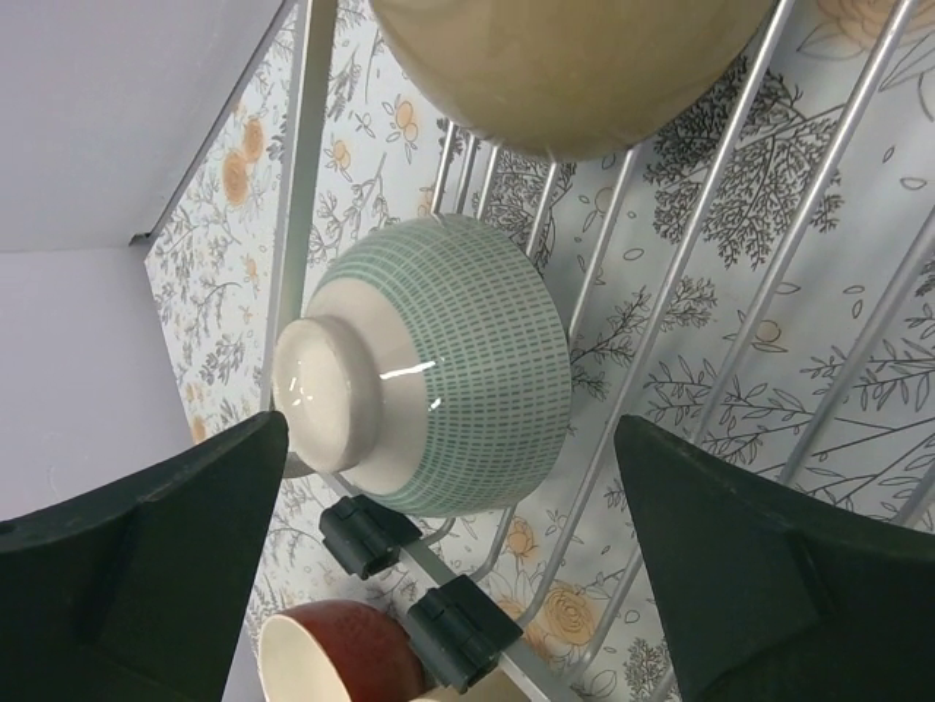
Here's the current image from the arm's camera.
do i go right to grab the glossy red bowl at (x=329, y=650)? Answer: No.
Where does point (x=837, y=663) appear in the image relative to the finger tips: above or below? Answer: Below.
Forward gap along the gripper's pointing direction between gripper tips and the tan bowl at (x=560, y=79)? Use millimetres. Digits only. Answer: 40
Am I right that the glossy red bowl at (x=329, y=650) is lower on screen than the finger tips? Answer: Yes.
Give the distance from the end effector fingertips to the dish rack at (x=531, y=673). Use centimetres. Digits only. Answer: 9.4
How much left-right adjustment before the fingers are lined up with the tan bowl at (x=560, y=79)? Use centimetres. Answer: 2.3 right
